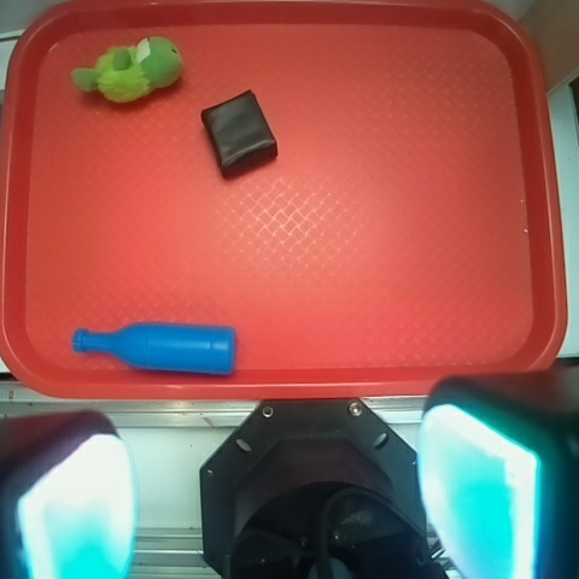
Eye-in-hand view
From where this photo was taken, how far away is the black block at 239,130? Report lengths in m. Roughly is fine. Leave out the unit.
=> 0.29
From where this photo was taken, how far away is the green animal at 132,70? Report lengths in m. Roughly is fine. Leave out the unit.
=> 0.29
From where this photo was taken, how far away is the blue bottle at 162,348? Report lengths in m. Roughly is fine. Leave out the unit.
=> 0.27
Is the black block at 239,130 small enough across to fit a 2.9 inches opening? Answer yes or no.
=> yes
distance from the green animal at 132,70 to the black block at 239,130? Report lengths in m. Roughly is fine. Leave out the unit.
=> 0.09
